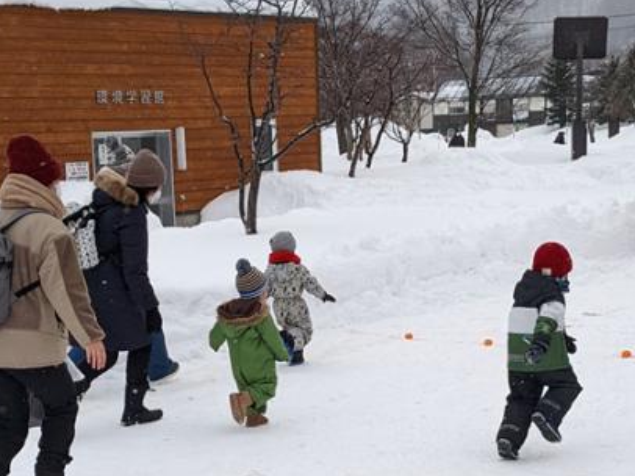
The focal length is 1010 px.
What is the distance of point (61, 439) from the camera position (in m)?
5.01

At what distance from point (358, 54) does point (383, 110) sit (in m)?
1.81

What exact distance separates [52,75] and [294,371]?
37.1 feet

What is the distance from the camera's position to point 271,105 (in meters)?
14.2

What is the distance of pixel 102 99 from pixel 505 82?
34817mm

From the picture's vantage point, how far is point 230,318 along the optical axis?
684cm

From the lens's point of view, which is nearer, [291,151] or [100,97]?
[100,97]

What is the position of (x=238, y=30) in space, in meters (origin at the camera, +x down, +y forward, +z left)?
(-4.09, 20.33, 1.55)

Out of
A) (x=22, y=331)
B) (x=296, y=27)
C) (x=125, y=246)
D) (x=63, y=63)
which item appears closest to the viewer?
(x=22, y=331)

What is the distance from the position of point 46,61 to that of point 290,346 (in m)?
11.1

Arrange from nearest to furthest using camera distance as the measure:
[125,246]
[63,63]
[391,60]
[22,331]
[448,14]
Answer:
[22,331], [125,246], [63,63], [391,60], [448,14]

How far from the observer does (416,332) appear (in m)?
9.59

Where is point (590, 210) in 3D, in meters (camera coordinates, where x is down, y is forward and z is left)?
(-0.39, 14.07, -3.83)

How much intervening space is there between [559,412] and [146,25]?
587 inches

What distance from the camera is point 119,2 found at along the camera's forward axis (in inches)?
733

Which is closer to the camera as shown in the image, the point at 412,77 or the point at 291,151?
the point at 291,151

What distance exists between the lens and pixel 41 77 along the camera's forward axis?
58.3 feet

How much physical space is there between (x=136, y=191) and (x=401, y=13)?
30816 millimetres

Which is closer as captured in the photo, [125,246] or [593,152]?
[125,246]

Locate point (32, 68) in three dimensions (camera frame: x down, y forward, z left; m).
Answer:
(-2.88, 17.62, 4.85)

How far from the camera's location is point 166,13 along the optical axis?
19231 mm

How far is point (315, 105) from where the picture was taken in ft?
74.0

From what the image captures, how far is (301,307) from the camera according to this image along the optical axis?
8509mm
